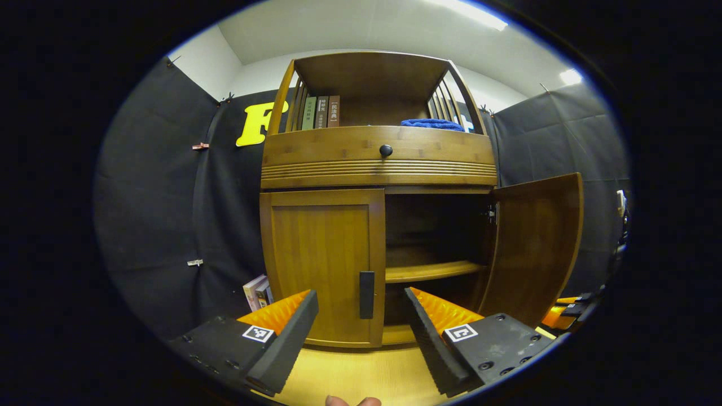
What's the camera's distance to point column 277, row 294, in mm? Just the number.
373
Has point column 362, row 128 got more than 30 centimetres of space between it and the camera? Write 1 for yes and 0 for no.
1
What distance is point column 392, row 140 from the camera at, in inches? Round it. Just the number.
14
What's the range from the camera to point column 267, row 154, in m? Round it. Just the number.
0.38
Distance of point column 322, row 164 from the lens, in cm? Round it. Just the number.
37
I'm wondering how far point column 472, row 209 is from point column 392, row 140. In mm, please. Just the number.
323
